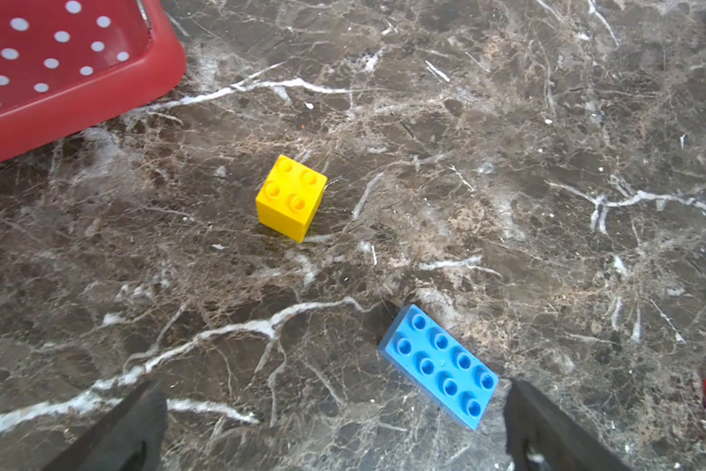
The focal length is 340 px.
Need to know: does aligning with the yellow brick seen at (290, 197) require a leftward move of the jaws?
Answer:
yes
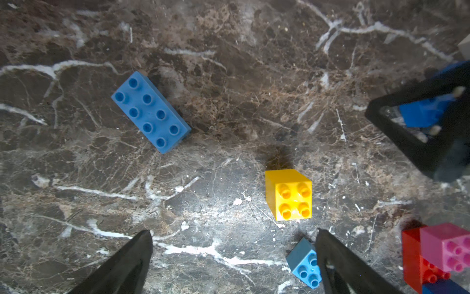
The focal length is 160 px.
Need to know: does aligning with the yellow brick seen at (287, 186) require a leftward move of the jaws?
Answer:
no
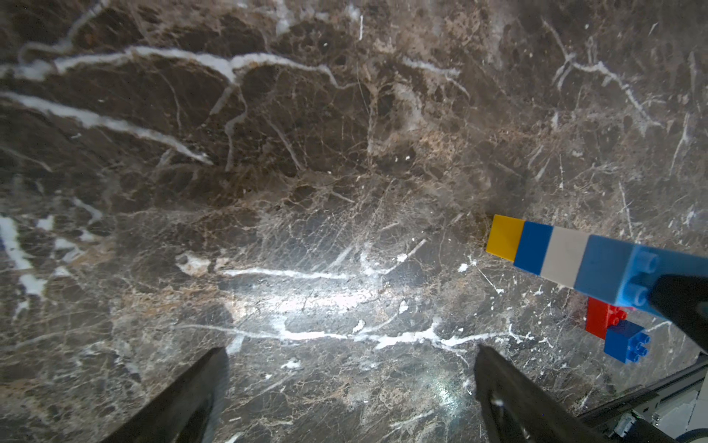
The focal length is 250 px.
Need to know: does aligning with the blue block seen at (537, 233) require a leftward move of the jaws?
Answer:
no
